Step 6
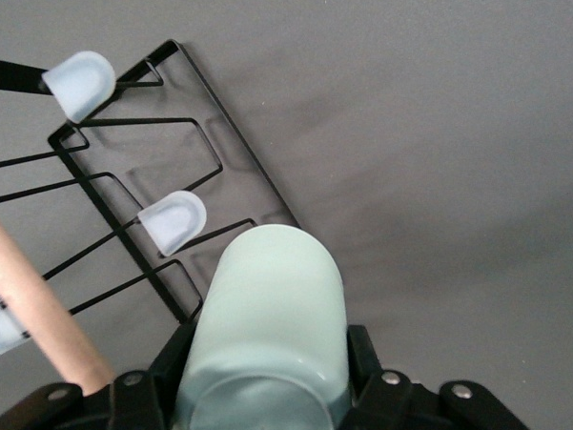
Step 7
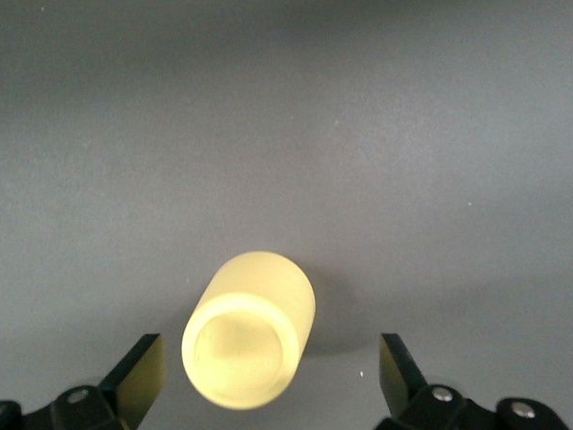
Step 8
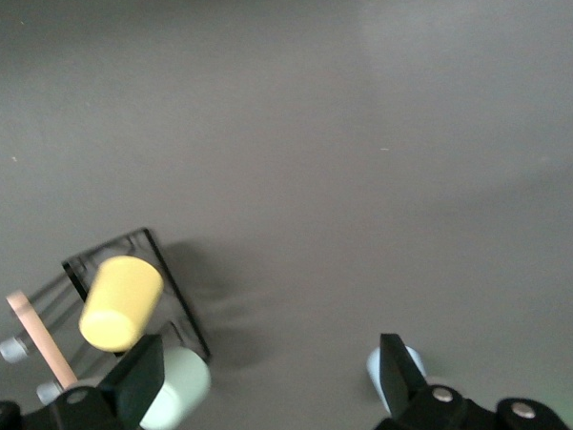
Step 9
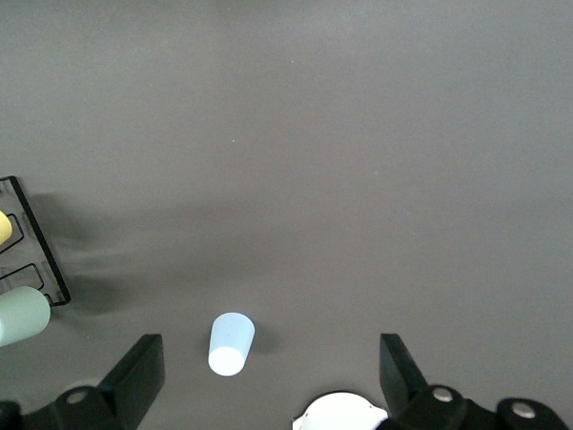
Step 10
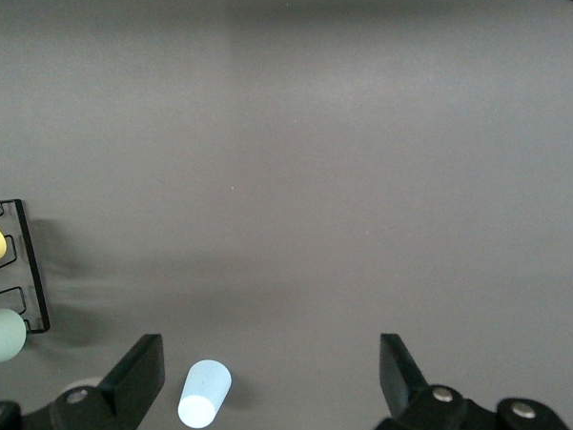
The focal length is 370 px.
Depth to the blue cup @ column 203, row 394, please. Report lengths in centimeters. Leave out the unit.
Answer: 55.2
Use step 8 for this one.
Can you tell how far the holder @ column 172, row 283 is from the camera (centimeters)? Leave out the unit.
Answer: 53.4
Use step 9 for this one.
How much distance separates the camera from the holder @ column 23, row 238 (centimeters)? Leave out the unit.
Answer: 60.0
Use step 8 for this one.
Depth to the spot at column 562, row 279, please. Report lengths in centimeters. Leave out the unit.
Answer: 54.3
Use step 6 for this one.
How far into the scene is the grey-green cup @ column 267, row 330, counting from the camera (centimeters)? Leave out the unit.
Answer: 12.1
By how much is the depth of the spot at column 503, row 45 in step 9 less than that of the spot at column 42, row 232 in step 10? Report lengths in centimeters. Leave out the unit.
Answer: 8.9
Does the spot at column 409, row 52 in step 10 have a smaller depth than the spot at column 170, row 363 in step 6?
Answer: Nope.
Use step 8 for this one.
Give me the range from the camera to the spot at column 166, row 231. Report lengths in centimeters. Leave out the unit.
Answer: 51.6
